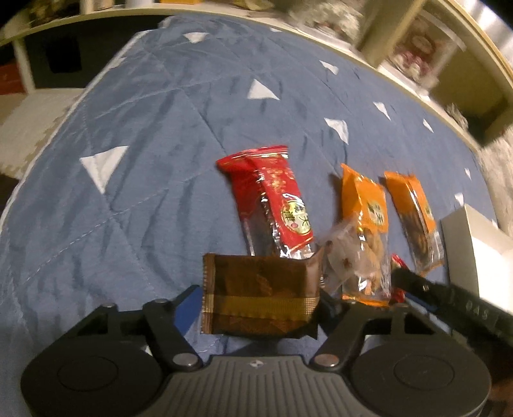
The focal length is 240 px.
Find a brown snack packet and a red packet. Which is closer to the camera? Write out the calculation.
Brown snack packet: at (260, 295), depth ≈ 13.4 cm
Red packet: at (276, 205), depth ≈ 16.5 cm
Depths: 13.4 < 16.5
Answer: brown snack packet
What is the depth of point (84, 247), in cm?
12.9
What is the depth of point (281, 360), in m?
0.06
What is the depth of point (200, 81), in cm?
21.7
